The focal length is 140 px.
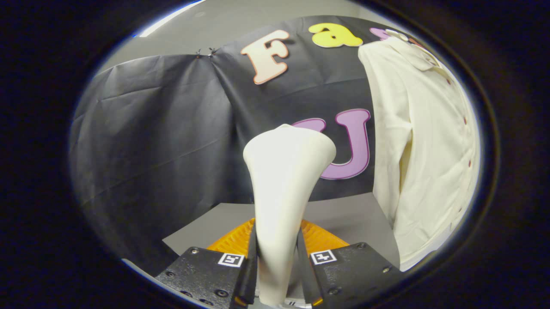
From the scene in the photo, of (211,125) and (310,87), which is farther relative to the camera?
(211,125)

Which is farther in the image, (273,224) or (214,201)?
(214,201)

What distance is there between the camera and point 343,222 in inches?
9.56

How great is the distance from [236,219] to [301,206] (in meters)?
0.326

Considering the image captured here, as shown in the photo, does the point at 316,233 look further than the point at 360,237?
No

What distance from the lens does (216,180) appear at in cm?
53.1

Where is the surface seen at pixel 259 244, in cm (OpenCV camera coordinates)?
(-1.6, 8.0, 9.6)

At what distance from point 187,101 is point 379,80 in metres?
0.687

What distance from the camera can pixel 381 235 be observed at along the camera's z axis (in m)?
0.160

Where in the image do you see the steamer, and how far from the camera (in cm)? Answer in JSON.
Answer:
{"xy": [285, 180], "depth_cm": 11.1}

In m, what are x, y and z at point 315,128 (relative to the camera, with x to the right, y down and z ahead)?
(0.144, -0.138, 0.517)

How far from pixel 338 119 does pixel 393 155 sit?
33.8 cm

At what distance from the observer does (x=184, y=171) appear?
1.513 ft

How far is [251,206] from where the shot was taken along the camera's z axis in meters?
0.428

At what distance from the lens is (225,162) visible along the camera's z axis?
55.7 cm

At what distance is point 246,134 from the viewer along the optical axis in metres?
0.603

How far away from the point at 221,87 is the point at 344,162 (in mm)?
699

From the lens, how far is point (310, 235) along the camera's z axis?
97 mm
